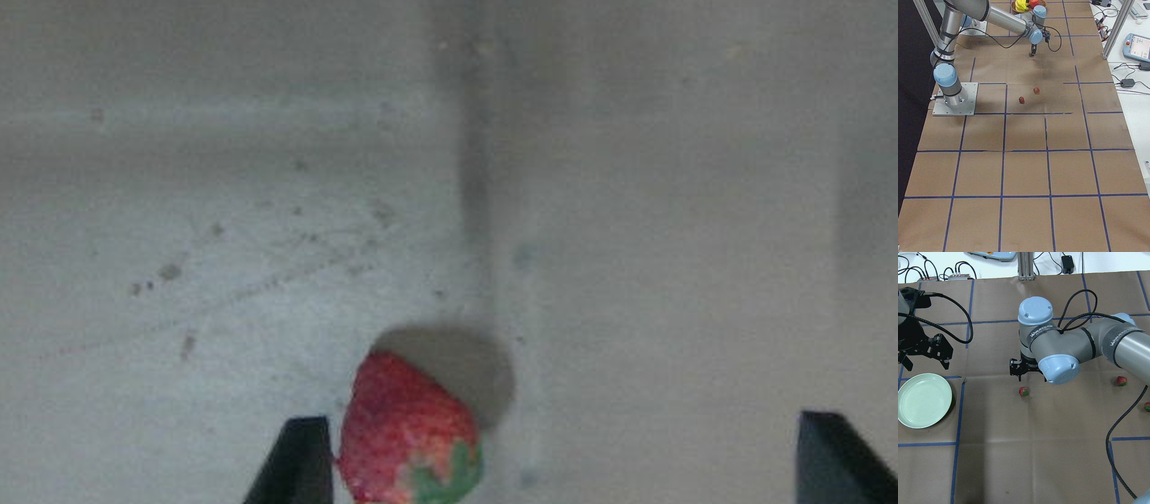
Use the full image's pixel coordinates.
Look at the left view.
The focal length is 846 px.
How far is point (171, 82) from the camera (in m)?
0.19
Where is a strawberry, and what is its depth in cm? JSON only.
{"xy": [405, 441], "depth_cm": 18.5}
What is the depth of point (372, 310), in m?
0.20
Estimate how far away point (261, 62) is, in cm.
18.6
